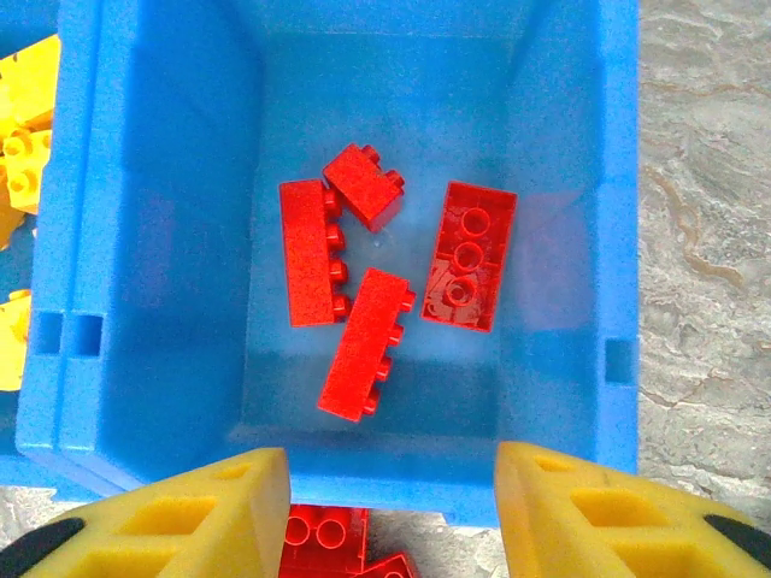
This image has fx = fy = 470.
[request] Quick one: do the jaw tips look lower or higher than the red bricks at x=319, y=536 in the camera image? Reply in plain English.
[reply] The jaw tips are higher in the camera image.
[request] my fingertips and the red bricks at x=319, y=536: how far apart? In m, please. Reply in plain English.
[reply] The straight-line distance between the gripper tips and the red bricks at x=319, y=536 is 0.14 m.
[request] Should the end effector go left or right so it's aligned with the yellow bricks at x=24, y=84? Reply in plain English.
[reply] Relative to the end effector, the yellow bricks at x=24, y=84 falls on the left.
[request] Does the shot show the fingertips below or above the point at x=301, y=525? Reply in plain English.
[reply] The fingertips appear above the point at x=301, y=525 in the shot.
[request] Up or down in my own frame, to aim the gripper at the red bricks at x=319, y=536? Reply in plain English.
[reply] For pointing at the red bricks at x=319, y=536, the required vertical shift in gripper coordinates is down.
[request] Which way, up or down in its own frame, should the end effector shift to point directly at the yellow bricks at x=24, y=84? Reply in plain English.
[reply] In the end effector's frame, pointing straight at the yellow bricks at x=24, y=84 requires the gripper to move up.
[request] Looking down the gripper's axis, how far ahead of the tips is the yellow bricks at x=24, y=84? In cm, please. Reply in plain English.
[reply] Along where the gripper points, the separation between its tips and the yellow bricks at x=24, y=84 is 16 cm.
